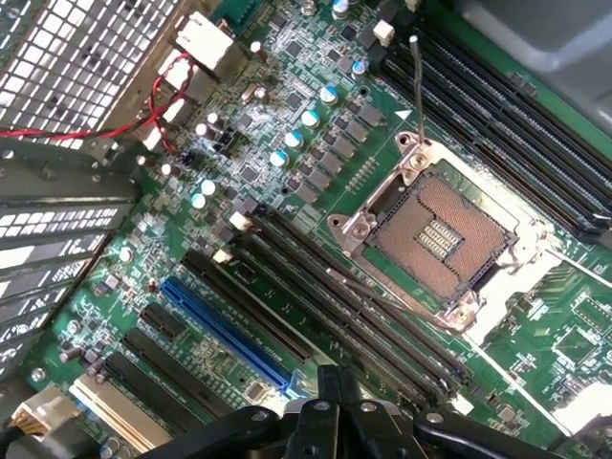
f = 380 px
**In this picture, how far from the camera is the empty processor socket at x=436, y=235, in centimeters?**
20.0

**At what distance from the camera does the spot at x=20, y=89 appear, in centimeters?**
13.1

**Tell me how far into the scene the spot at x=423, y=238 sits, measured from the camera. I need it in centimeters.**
20.0

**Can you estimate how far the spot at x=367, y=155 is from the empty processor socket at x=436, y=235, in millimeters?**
56

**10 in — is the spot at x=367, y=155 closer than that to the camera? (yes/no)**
Yes.

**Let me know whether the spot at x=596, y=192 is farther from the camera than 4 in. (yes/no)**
Yes.

